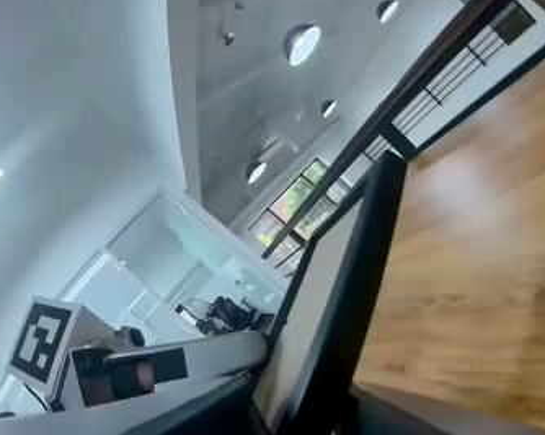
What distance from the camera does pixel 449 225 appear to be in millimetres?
328

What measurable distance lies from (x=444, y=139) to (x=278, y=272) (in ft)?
7.550

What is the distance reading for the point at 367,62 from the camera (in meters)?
5.163

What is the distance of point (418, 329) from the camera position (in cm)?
23.1

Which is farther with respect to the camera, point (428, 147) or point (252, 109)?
point (252, 109)

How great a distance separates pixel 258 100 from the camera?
4.922 meters

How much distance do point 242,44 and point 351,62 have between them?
3086mm

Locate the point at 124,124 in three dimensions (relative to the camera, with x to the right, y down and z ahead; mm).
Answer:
(-1729, -1135, 2687)

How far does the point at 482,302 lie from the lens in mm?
180

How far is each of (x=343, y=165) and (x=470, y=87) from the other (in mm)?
4933

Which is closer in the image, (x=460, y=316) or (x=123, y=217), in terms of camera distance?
(x=460, y=316)

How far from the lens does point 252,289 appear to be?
328.9 centimetres

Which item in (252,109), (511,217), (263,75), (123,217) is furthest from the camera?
(252,109)

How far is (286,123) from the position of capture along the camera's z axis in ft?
18.634

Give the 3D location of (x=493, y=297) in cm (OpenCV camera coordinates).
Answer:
(20.7, 6.7, 17.2)

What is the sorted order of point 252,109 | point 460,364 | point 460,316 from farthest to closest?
point 252,109 → point 460,316 → point 460,364

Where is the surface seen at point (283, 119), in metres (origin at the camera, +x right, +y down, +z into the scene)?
(0.226, -2.280, 5.670)

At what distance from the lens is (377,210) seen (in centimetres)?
10.6

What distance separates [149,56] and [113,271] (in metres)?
2.001

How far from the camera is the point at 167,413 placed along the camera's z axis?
0.198ft

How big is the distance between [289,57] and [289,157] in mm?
3119

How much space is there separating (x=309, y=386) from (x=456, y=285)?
9.59 inches

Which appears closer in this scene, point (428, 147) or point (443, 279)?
point (443, 279)
